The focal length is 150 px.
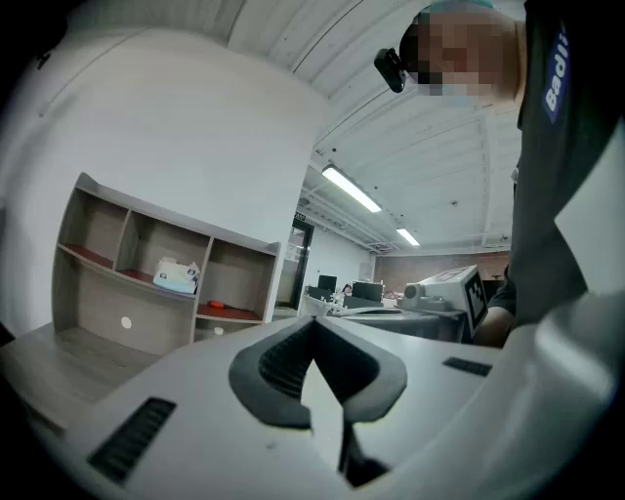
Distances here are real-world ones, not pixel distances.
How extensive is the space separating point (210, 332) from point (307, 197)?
307.0 cm

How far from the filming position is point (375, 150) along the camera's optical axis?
66.62 inches

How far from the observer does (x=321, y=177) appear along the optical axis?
247.1 centimetres

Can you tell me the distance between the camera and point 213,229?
533 millimetres

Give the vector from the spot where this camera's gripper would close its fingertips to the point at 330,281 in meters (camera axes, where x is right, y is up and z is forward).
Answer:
(0.409, -0.759, 3.356)

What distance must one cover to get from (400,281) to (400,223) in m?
2.668

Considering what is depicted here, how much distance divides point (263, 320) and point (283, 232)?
432mm

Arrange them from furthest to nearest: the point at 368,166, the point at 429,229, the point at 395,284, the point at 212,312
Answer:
1. the point at 395,284
2. the point at 429,229
3. the point at 368,166
4. the point at 212,312

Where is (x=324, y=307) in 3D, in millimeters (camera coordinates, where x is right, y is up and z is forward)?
(288, -1480, 3521)

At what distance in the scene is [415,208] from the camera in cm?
273.9

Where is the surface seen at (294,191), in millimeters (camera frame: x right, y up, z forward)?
(-106, 319, 803)

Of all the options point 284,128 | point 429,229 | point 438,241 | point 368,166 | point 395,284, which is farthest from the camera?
point 395,284

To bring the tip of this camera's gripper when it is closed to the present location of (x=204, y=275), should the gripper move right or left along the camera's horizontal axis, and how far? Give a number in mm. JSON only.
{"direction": "left", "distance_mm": 445}

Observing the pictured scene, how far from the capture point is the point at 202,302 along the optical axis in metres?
0.496

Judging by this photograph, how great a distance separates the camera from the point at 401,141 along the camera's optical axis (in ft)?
4.656

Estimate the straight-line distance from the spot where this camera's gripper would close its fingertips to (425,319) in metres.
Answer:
0.103

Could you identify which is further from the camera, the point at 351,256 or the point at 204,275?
the point at 351,256

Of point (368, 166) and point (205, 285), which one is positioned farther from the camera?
point (368, 166)

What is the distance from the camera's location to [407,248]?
509.3 centimetres

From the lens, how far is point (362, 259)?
556.3 centimetres

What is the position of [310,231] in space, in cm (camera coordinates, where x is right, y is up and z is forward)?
(-8.6, 44.6, 405.7)

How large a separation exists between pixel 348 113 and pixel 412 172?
1.308m

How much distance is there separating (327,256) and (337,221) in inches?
45.10

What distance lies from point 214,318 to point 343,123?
209.8 cm

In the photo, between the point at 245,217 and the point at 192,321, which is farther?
the point at 245,217

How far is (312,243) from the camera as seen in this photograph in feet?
14.093

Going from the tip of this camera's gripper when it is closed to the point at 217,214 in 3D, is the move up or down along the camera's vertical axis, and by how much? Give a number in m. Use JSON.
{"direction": "up", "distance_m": 0.198}
